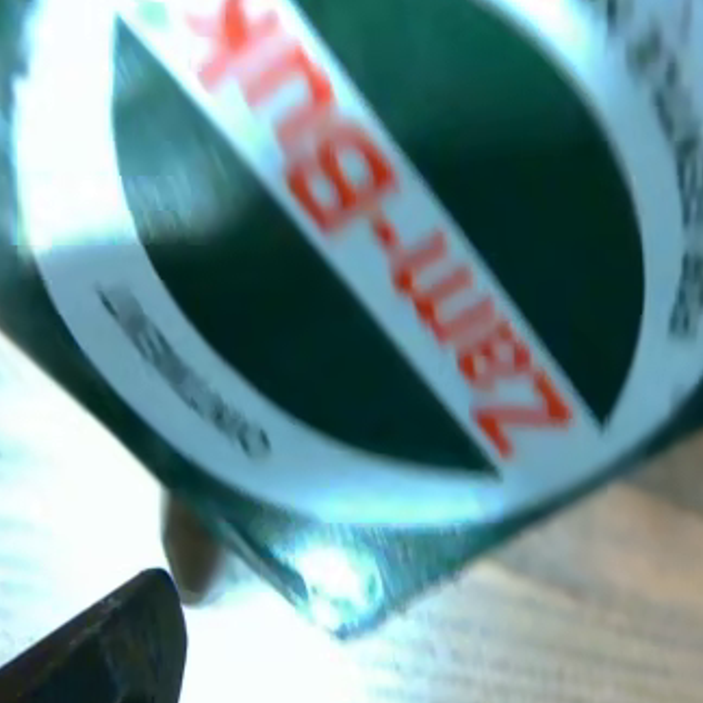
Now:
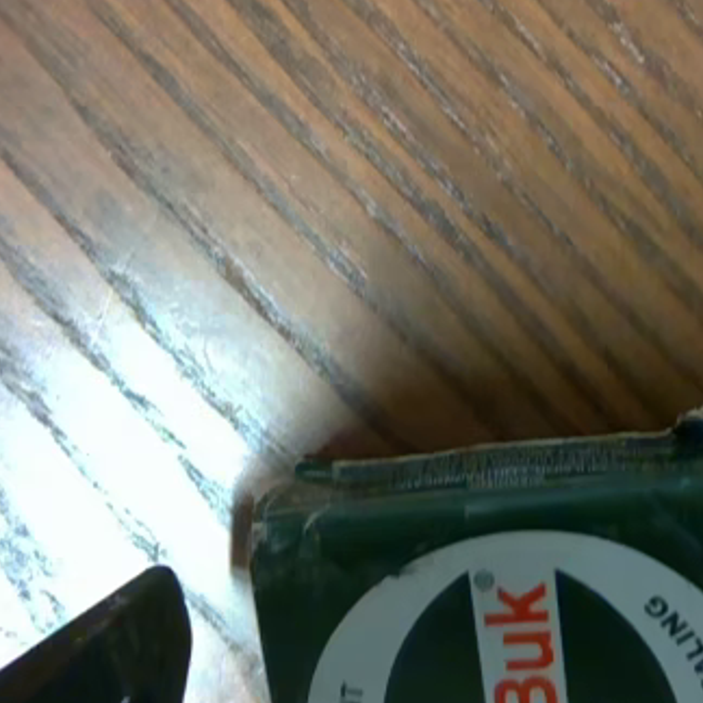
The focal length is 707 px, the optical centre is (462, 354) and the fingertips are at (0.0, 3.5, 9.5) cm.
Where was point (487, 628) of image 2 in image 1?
[210, 90]
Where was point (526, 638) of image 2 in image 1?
[276, 75]
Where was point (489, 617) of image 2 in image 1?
[202, 71]
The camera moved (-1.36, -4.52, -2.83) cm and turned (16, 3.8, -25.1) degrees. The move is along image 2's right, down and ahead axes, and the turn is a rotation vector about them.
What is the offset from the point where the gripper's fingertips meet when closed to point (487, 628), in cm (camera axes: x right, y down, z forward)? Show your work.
In image 1: (210, 90)
Lens distortion: small
With the camera's turn undone = (210, 90) rotated by (-16, -3.8, 25.1) degrees = (268, 205)
Parallax in y = 205 - 628 = -423 px
Pixels from centre = 205 - 354 = -149 px
Depth = (focal length × move down - pixels from centre × move ahead) / parallax = (707 × (-4.52) - (-149) × (-2.83)) / (-423) = (-3195.64 - 421.67) / (-423) = -3617.31 / (-423) = 8.6 cm
Right of the camera = (x - centre x) × depth / focal length = (487 - 462) × 8.6 / 707 = 0.3 cm
Down from the camera = (y - centre y) × depth / focal length = (628 - 354) × 8.6 / 707 = 3.3 cm
Offset = (right, down, depth) - fingertips = (0.3, 3.3, 8.6) - (0.0, 3.5, 9.5) = (0.3, -0.2, -0.9) cm
Between the fingers? yes
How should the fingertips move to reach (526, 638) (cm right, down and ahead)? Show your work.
In image 1: (276, 75)
Lens distortion: small
With the camera's turn undone = (276, 75) rotated by (-16, -3.8, 25.1) degrees = (330, 220)
Parallax in y = 220 - 638 = -418 px
Pixels from centre = 220 - 354 = -134 px
Depth = (focal length × move down - pixels from centre × move ahead) / parallax = (707 × (-4.52) - (-134) × (-2.83)) / (-418) = (-3195.64 - 379.22) / (-418) = -3574.86 / (-418) = 8.6 cm
Right of the camera = (x - centre x) × depth / focal length = (526 - 462) × 8.6 / 707 = 0.8 cm
Down from the camera = (y - centre y) × depth / focal length = (638 - 354) × 8.6 / 707 = 3.5 cm
Offset = (right, down, depth) - fingertips = (0.8, 3.5, 8.6) - (0.0, 3.5, 9.5) = (0.8, 0.0, -0.9) cm
Between the fingers? yes
